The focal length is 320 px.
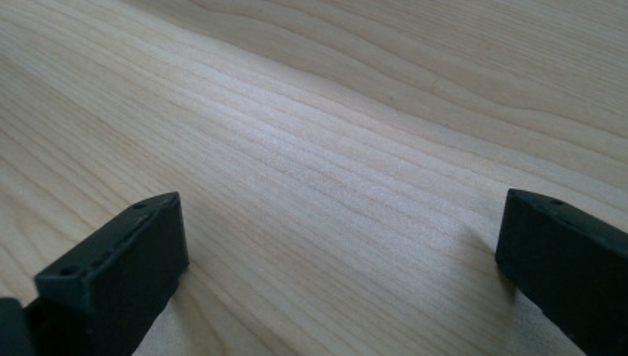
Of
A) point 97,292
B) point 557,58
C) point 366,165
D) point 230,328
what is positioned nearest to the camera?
point 97,292

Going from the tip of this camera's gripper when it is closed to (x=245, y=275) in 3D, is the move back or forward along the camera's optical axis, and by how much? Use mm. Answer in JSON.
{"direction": "back", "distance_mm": 19}

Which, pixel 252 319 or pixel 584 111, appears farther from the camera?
pixel 584 111

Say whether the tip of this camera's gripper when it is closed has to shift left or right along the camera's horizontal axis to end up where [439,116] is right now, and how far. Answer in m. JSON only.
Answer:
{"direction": "right", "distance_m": 0.038}

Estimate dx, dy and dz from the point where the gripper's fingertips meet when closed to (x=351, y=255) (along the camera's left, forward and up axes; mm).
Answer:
(-3, -16, -17)

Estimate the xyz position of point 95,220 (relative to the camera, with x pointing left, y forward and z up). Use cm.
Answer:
(6.9, 10.1, -1.3)

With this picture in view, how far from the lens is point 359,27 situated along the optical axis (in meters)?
0.14

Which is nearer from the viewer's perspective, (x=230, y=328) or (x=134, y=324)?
(x=134, y=324)

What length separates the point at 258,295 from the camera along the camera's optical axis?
0.09 meters

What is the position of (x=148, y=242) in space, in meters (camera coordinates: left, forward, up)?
(0.034, 0.066, -0.013)

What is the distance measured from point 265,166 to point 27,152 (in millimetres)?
85

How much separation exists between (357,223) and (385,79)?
6.2 centimetres

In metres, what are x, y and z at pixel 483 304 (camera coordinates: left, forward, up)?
(-0.048, 0.090, -0.036)

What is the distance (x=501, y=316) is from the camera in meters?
0.09

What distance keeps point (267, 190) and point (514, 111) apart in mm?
96

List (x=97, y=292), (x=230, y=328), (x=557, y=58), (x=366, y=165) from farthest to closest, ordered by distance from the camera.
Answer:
1. (x=557, y=58)
2. (x=366, y=165)
3. (x=230, y=328)
4. (x=97, y=292)

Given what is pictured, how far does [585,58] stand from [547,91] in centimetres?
2.8

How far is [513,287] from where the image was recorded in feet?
0.30

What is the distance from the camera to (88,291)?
0.05 m

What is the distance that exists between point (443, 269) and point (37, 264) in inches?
4.72

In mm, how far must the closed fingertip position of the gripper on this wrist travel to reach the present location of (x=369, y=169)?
14

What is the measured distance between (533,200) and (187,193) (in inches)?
3.81

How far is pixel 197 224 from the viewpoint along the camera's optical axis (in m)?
0.10

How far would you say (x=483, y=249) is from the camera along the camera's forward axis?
3.80 inches

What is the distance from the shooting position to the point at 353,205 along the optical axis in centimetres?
10.3

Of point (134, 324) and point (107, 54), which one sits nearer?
point (134, 324)

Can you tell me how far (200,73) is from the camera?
0.13m
